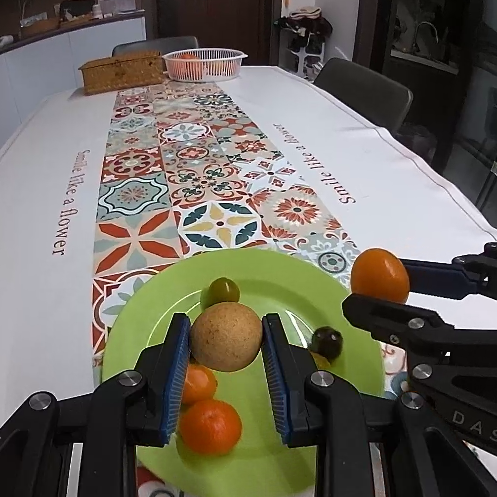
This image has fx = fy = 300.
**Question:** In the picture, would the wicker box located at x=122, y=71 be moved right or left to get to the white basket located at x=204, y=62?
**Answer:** right

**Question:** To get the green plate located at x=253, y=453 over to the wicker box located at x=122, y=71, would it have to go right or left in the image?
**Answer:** left

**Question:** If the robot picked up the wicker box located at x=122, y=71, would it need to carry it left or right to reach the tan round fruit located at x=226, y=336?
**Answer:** right

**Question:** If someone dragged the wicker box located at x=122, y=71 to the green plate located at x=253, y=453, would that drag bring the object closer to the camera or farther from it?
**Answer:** closer

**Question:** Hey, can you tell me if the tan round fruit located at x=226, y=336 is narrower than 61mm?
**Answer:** Yes.

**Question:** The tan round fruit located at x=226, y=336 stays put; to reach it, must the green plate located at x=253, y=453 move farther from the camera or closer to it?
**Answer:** closer

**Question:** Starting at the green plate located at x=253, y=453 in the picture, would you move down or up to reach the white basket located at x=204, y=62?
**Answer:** up

